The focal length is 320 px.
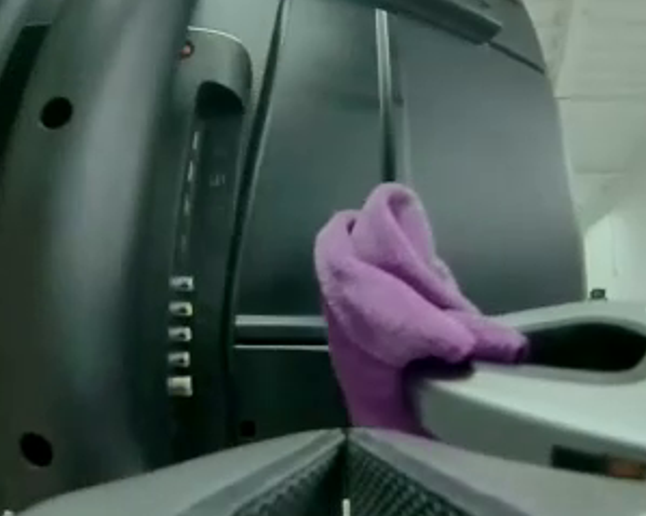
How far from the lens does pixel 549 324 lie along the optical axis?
0.108 metres

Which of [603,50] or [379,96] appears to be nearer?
[379,96]

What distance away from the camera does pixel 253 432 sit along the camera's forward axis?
0.176 metres

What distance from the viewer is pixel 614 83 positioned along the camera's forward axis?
6.242 ft

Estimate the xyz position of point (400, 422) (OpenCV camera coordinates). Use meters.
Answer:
(0.030, 0.063, 0.115)

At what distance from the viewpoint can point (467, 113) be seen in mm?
288

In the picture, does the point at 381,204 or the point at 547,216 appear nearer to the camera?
the point at 381,204

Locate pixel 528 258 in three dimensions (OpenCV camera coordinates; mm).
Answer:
(197, -1, 282)

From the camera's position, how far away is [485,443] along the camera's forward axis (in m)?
0.083

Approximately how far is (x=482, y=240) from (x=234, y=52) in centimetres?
24.5

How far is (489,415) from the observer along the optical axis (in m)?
0.081

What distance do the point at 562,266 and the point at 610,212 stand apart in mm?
4728

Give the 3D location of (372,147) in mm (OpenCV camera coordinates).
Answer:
(39, -87, 247)

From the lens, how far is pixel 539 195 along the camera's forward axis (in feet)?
0.995

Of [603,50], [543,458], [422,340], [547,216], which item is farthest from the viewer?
[603,50]

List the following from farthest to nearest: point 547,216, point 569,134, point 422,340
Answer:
point 569,134
point 547,216
point 422,340

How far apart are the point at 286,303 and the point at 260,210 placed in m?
0.063

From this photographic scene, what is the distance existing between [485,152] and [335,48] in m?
0.167

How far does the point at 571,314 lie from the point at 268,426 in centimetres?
16.6

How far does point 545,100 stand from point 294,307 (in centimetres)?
40.1

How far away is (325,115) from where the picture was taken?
24.0 cm

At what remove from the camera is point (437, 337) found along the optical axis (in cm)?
10.1

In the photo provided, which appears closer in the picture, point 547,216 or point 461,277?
point 461,277
